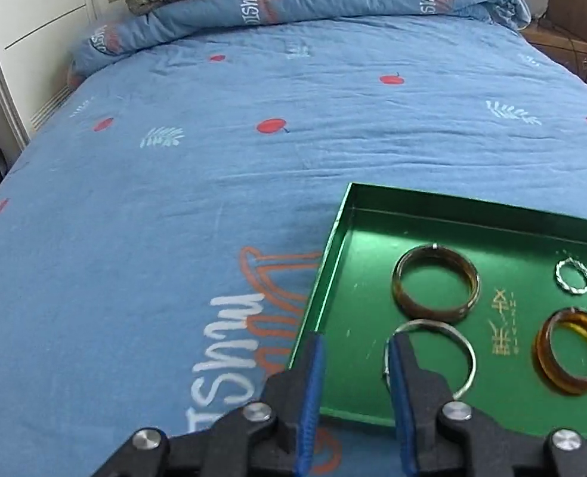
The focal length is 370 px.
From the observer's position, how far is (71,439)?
0.24 metres

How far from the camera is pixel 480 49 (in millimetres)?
733

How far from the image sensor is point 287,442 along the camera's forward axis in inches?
2.87

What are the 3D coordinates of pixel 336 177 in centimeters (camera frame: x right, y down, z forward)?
(4.7, -6.9, 40.8)

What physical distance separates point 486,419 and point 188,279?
12.01 inches

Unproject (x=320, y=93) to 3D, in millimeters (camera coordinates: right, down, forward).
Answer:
(39, -242, 578)

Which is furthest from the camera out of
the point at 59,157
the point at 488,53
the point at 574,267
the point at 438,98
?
the point at 488,53

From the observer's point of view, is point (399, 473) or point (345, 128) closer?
point (399, 473)

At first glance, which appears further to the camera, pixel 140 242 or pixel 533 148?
pixel 533 148

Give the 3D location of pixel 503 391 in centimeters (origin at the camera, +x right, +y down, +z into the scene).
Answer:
(14.7, 11.2, 21.6)

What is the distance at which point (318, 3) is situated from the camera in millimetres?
935

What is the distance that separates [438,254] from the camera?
0.989ft

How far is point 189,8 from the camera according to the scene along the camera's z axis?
945 mm

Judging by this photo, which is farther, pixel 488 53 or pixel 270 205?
pixel 488 53

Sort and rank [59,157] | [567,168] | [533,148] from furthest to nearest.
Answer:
[59,157]
[533,148]
[567,168]

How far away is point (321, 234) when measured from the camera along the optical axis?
35.0 cm

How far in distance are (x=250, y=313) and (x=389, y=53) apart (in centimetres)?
66.4

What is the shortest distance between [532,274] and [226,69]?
2.311ft

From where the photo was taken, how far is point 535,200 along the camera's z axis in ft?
1.14

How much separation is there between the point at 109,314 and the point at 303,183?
251mm

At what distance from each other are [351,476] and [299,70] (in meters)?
0.68

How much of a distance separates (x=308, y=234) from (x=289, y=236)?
19 mm

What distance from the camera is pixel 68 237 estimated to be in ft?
1.37
